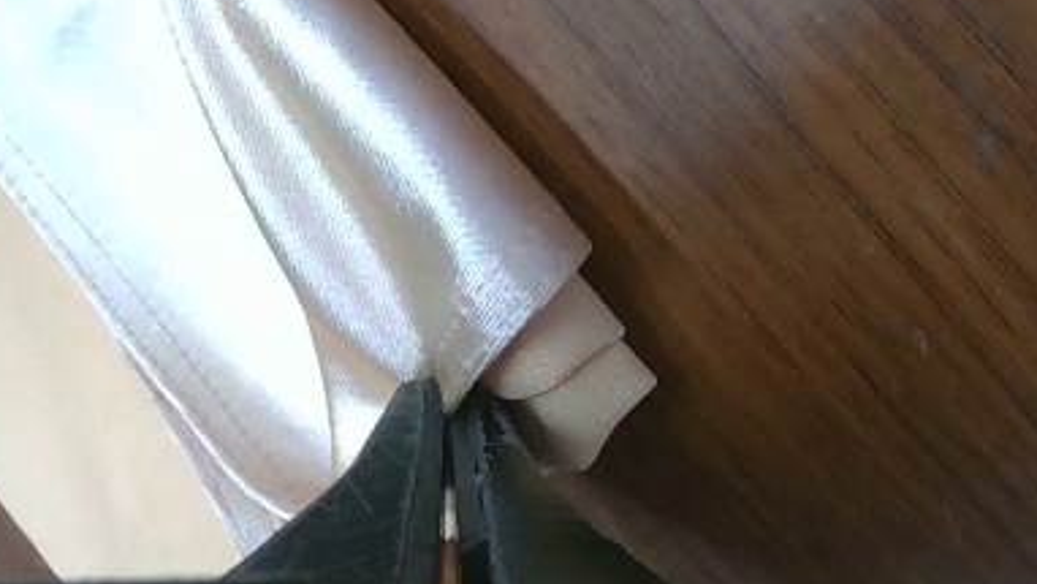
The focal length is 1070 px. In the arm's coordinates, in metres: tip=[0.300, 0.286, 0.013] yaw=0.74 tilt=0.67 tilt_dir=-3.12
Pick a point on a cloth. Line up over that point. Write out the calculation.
Cloth: pixel (291, 221)
Where the gripper would land: (472, 387)
Error right in the picture ≈ -0.021 m
Error up in the picture ≈ 0.026 m
Picture right, in the arm's axes = (cos(yaw), sin(yaw)) = (cos(0.74), sin(0.74)) = (0.738, 0.674)
Picture up, in the arm's axes = (-sin(yaw), cos(yaw)) = (-0.674, 0.738)
Move = error right · picture right + error up · picture up = -0.021 · (0.738, 0.674) + 0.026 · (-0.674, 0.738) = (-0.033, 0.005) m
Goal = tip + move = (0.300, 0.286) + (-0.033, 0.005) = (0.267, 0.291) m
Length of the move = √((-0.033)² + 0.005²) = 0.033 m
Already lined up (within 0.02 m)? 0.033 ≥ 0.02, so no
